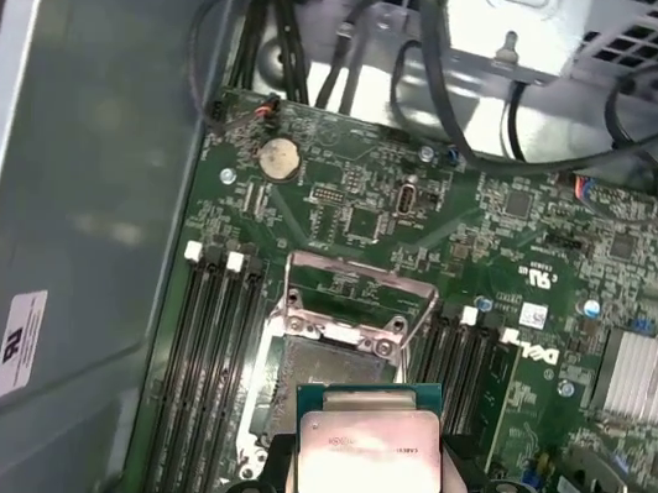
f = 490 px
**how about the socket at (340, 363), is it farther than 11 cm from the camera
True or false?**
True.

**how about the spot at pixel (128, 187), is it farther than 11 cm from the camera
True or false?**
True.

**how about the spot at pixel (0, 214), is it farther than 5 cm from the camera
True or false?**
True.

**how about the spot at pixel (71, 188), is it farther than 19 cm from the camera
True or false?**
False.

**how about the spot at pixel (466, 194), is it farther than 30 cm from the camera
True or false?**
False.

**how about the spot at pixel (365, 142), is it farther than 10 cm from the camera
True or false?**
True.

